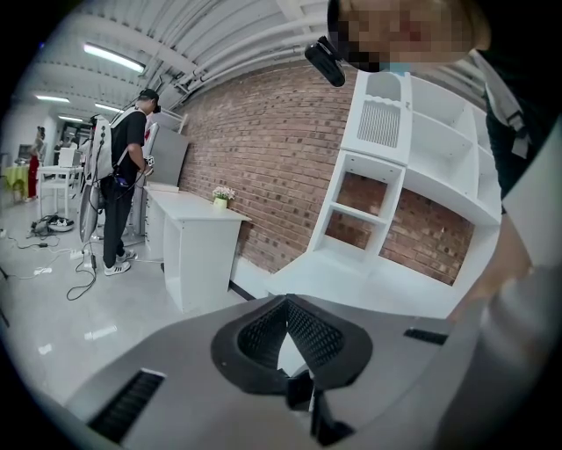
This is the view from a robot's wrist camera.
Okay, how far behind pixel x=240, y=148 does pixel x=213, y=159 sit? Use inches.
6.9
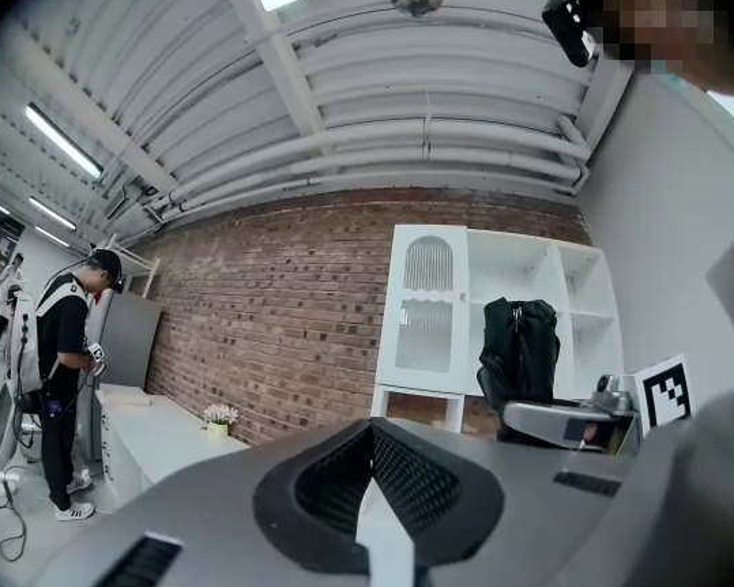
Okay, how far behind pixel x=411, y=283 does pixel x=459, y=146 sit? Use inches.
11.3
